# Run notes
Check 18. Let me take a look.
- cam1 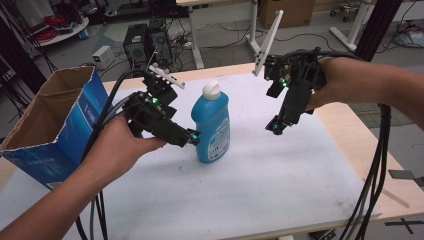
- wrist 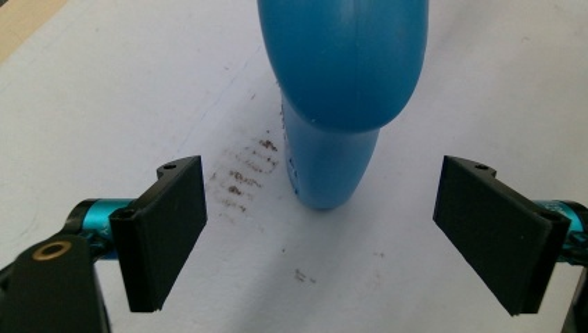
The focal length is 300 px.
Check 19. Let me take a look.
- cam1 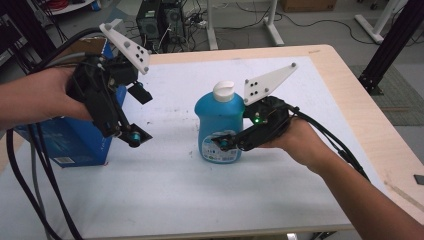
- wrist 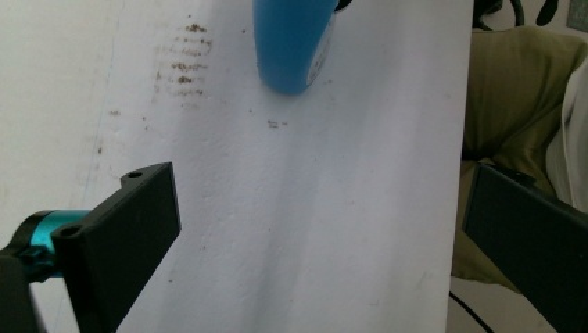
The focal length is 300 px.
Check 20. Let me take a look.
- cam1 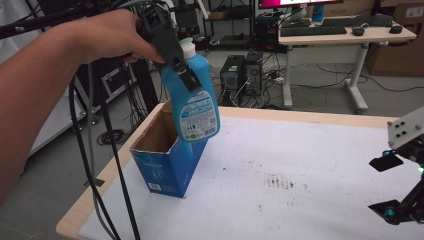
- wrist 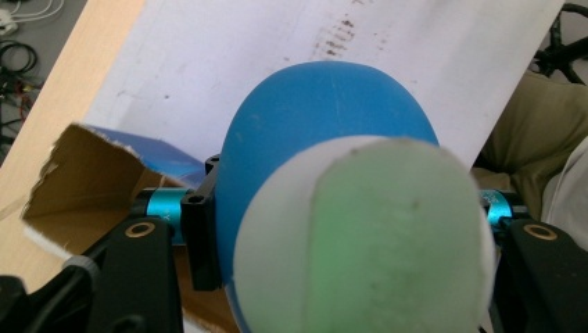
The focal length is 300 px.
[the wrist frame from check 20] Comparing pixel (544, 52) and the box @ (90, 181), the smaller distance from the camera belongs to the box @ (90, 181).
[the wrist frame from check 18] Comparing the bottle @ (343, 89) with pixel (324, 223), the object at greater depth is pixel (324, 223).
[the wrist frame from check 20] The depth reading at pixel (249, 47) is 411 mm.
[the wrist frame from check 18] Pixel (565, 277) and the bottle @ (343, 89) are 233 mm apart.
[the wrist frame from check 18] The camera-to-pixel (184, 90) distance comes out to 266 mm.
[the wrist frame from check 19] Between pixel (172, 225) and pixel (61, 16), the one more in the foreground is pixel (172, 225).
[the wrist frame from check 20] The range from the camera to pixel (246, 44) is 411 mm.
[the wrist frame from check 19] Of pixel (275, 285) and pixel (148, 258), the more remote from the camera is pixel (275, 285).
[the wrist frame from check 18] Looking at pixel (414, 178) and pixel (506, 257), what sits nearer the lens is pixel (506, 257).
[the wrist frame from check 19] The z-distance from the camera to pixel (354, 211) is 245 mm.
